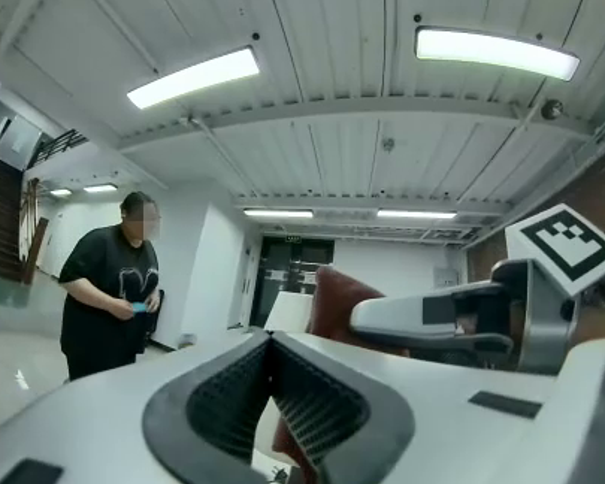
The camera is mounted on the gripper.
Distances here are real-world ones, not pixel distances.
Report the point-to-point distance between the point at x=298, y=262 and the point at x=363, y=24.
4.55 metres

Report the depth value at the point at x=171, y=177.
3.37 metres

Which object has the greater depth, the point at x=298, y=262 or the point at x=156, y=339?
The point at x=298, y=262

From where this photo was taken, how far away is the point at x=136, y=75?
1.47 metres

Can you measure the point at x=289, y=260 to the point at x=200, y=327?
2.57 metres

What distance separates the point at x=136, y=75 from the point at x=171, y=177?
2.09 metres

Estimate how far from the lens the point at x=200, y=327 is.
3.24 metres

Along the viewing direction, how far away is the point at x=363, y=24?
1.18 metres

